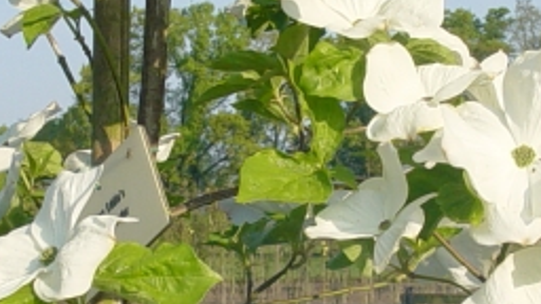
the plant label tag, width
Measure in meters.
0.043 m
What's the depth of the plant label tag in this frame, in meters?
1.078 m
